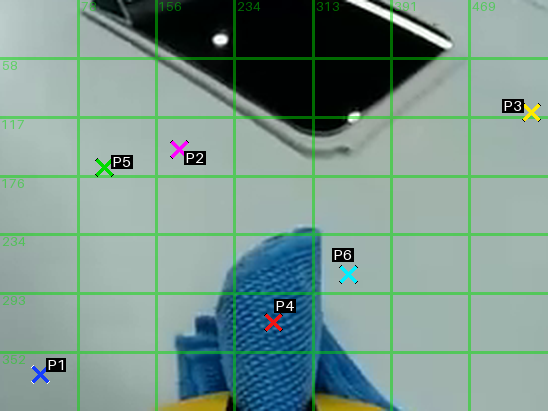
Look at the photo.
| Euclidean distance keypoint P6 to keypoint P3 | 17.8 cm |
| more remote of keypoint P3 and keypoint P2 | keypoint P3 |
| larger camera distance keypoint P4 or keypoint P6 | keypoint P6 |
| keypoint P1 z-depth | 12.3 cm |
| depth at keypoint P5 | 18.2 cm |
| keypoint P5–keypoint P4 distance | 11.8 cm |
